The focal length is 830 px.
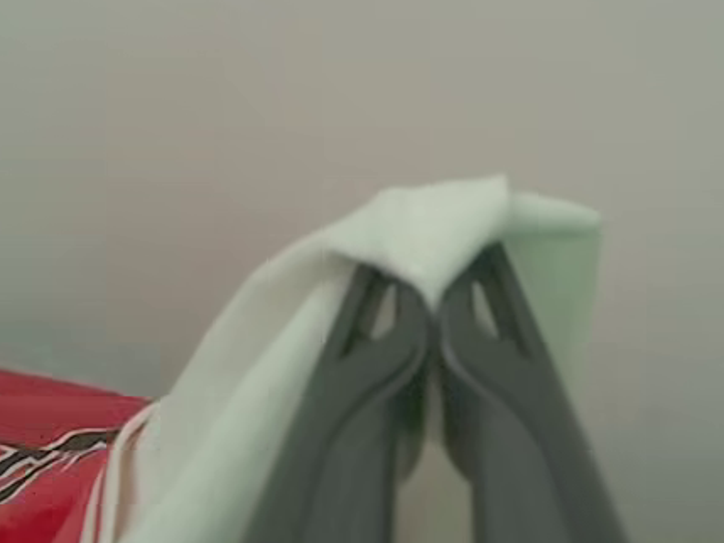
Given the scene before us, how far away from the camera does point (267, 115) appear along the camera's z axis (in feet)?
1.493

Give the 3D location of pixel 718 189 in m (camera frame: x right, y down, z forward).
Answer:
(0.174, -0.040, 0.389)

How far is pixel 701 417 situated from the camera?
1.490 feet

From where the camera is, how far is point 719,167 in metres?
0.384

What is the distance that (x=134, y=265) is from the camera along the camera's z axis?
0.540 metres

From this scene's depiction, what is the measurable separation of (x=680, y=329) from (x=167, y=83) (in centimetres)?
31.3

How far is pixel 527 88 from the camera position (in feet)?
1.308

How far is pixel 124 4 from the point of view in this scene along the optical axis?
1.484 ft

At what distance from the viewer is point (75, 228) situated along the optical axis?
21.37 inches

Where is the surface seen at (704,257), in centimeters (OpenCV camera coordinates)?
(17.4, -0.7, 40.9)

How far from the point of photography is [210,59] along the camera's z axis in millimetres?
450

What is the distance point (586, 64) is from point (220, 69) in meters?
0.198

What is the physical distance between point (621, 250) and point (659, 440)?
12.3 centimetres

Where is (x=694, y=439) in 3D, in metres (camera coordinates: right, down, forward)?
(0.187, 0.095, 0.462)

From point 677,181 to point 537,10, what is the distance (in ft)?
0.358

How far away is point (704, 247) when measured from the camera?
406 mm
